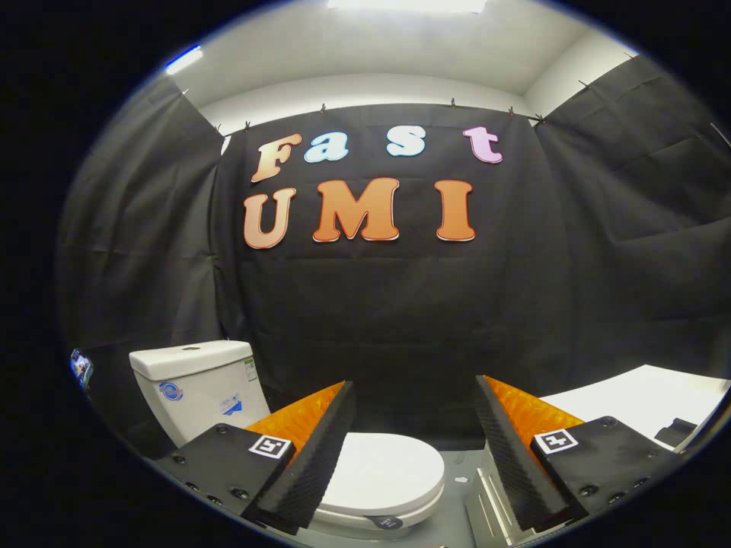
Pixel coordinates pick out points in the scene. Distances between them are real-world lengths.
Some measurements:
The Euclidean distance from point (567,240) to point (381,450) measures 53.7 inches.
Looking at point (567,240) and point (244,284), what sits nearer the lens is point (567,240).
Comparing point (381,450) with point (427,401), the nearer to the camera is point (381,450).
In this image, the depth of point (212,294) is roughly 51.3 inches.
